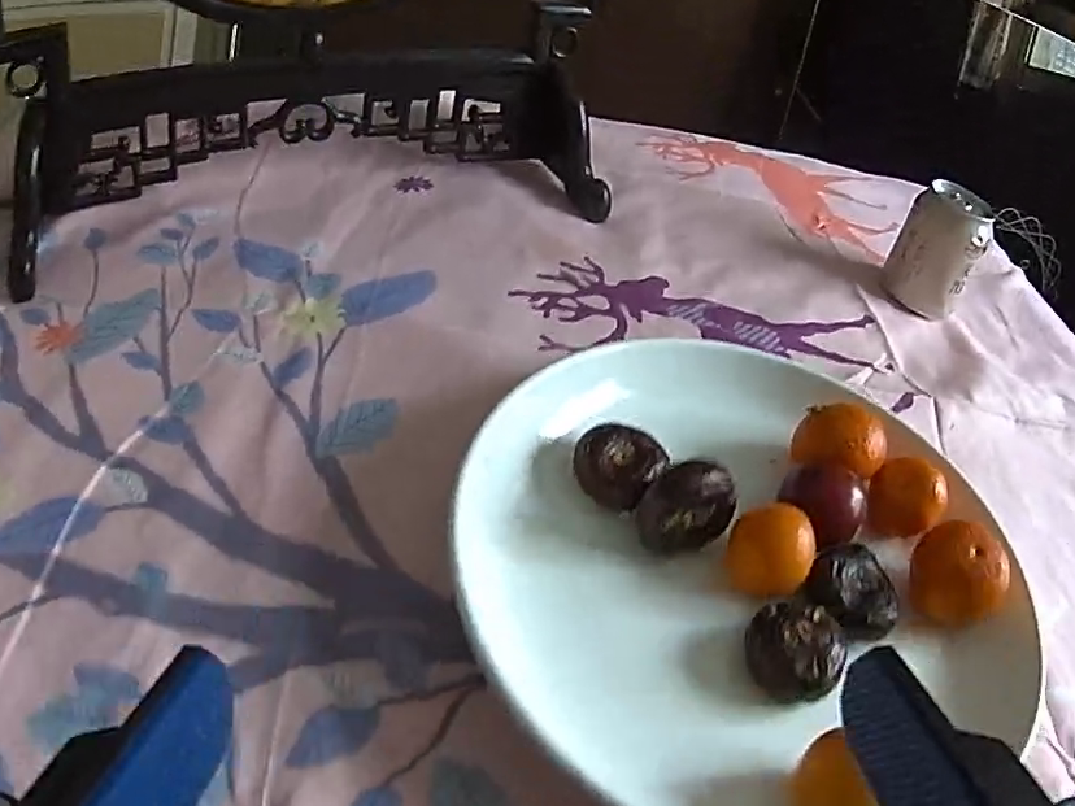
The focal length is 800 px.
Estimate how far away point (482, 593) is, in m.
0.26
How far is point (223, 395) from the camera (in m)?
0.35
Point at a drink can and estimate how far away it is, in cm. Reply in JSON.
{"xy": [948, 229], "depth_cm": 48.6}
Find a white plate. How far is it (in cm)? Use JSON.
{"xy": [609, 645], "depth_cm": 28.3}
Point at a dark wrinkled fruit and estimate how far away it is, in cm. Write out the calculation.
Location: (616, 464)
Opposite edges: (590, 495), (640, 430)
Size in pixels = √((640 - 590)² + (495 - 430)²) = 82 px
Real size ≈ 3.5 cm
Distance from the camera = focal length · real size / size in pixels = 800 · 3.5 / 82 = 34.1 cm
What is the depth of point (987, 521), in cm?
33.2
